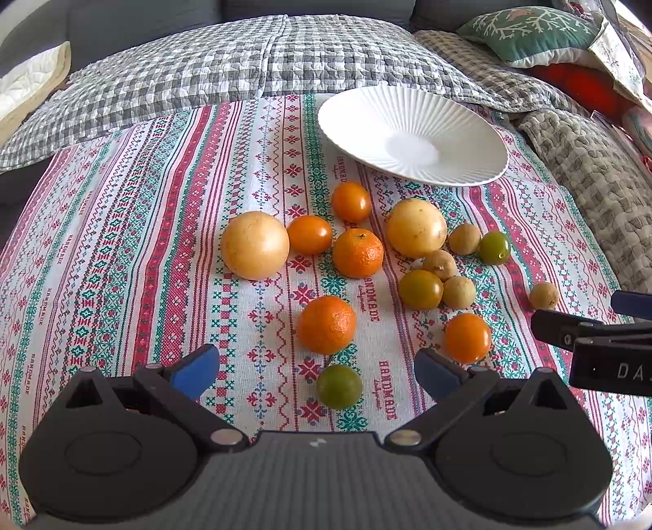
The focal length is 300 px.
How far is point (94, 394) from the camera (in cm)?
7.4
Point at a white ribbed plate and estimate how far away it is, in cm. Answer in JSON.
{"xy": [417, 135], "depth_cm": 32.7}
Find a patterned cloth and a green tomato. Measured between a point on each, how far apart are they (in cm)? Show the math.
Patterned cloth: at (114, 274), depth ≈ 22.8 cm
Green tomato: at (338, 383), depth ≈ 16.7 cm
Difference across the image ≈ 20.4 cm
Depth difference = 22.8 - 16.7 = 6.1 cm
Total distance = sqrt(difference across the image^2 + depth difference^2) = sqrt(20.4^2 + 6.1^2) = 21.3 cm
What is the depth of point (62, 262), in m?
0.239
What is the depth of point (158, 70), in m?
0.365
